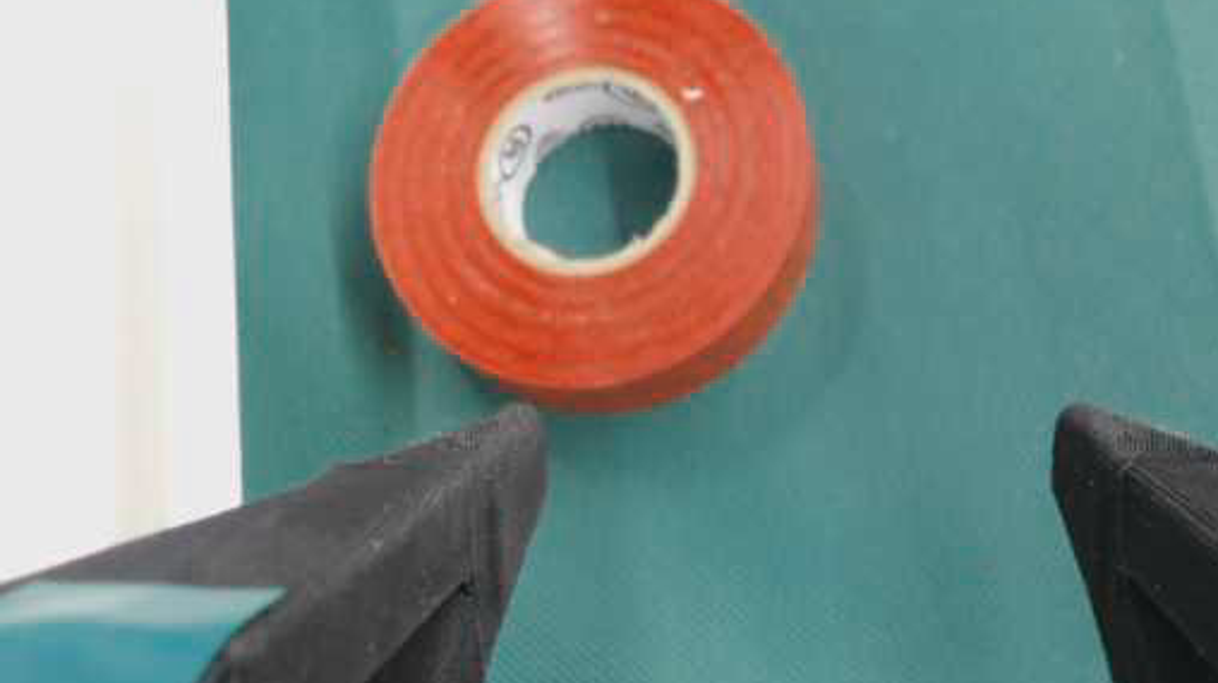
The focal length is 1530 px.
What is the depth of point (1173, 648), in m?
0.135
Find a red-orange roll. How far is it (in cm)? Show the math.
Position in the image: (571, 51)
Edge pixels: (372, 190), (816, 190)
Apparent size = 816 − 372 = 444 px
Real size ≈ 7.4 cm
Depth = focal length × real size / apparent size = 1530 × 7.4 / 444 = 25.5 cm
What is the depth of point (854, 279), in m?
0.261
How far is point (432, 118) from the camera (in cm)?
25.6
